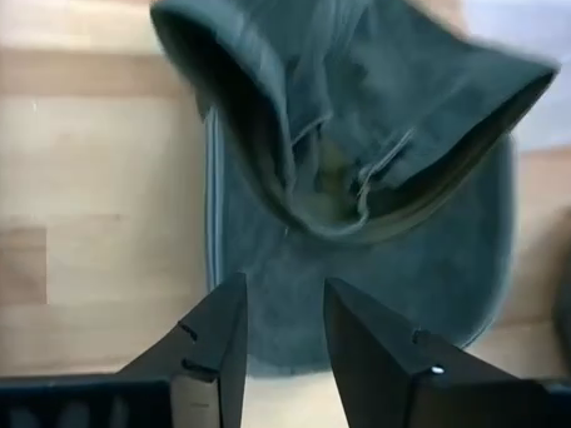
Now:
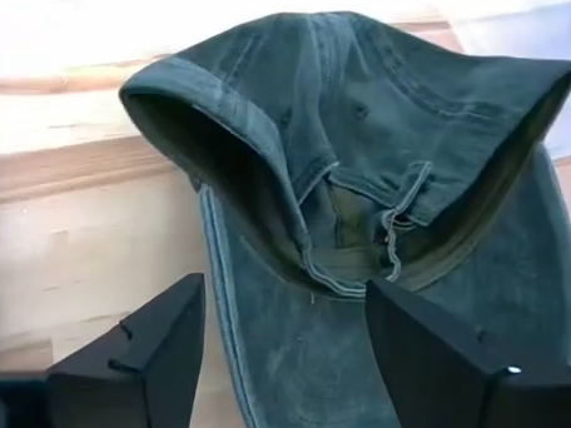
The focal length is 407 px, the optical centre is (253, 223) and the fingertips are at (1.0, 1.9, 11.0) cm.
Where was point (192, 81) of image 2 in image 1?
[216, 13]
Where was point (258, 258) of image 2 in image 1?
[246, 186]
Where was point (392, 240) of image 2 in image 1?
[364, 195]
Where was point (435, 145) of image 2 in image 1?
[419, 116]
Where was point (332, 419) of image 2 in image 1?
[284, 335]
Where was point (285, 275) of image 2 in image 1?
[267, 207]
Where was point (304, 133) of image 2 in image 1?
[307, 82]
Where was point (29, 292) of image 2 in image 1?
[31, 180]
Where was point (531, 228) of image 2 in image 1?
[483, 205]
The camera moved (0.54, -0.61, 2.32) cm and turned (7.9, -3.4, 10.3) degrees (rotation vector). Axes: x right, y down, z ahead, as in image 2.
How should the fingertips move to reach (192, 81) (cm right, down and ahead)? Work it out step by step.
Match in image 1: (216, 13)
Lens distortion: small
Corrected for the turn = (216, 13) rotated by (-7.9, 3.4, -10.3) degrees = (212, 88)
Disparity in x = 212 - 192 = 20 px
Pixels from centre = 212 - 253 = -41 px
Depth = (focal length * move right - pixels from centre * move ahead) / disparity = (407 * 0.54 - (-41) * 2.32) / 20 = (219.78 - (-95.12)) / 20 = 314.9 / 20 = 15.7 cm
Right of the camera = (x - centre x) * depth / focal length = (192 - 253) * 15.7 / 407 = -2.4 cm
Down from the camera = (y - centre y) * depth / focal length = (81 - 223) * 15.7 / 407 = -5.5 cm
Offset = (right, down, depth) - fingertips = (-2.4, -5.5, 15.7) - (1.0, 1.9, 11.0) = (-3.4, -7.4, 4.7) cm
Is that point where the fingertips would close? no
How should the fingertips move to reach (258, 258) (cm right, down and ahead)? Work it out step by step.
Match in image 1: (246, 186)
Lens distortion: small
Corrected for the turn = (246, 186) rotated by (-7.9, 3.4, -10.3) degrees = (269, 242)
Disparity in y = 242 - 258 = -16 px
Pixels from centre = 242 - 223 = 19 px
Depth = (focal length * move down - pixels from centre * move ahead) / disparity = (407 * (-0.61) - 19 * 2.32) / (-16) = (-248.27 - 44.08) / (-16) = -292.35 / (-16) = 18.3 cm
Right of the camera = (x - centre x) * depth / focal length = (258 - 253) * 18.3 / 407 = 0.2 cm
Down from the camera = (y - centre y) * depth / focal length = (258 - 223) * 18.3 / 407 = 1.6 cm
Offset = (right, down, depth) - fingertips = (0.2, 1.6, 18.3) - (1.0, 1.9, 11.0) = (-0.8, -0.3, 7.3) cm
Is that point where the fingertips would close? no
